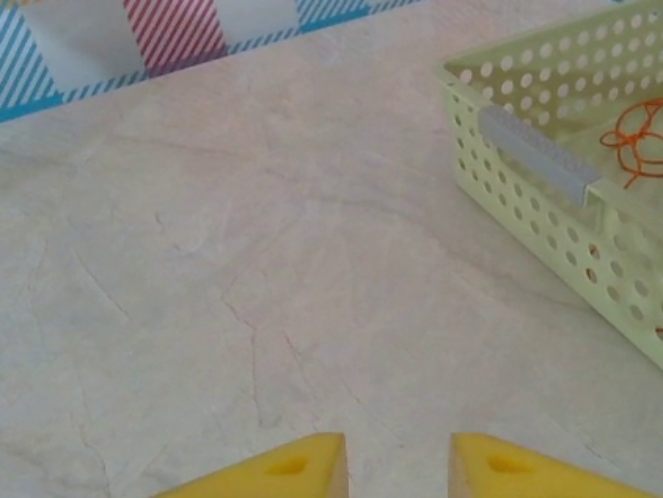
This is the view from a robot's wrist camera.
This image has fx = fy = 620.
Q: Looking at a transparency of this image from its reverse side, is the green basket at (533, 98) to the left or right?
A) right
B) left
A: B) left
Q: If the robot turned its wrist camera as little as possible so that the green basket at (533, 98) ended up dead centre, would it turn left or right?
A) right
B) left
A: A) right
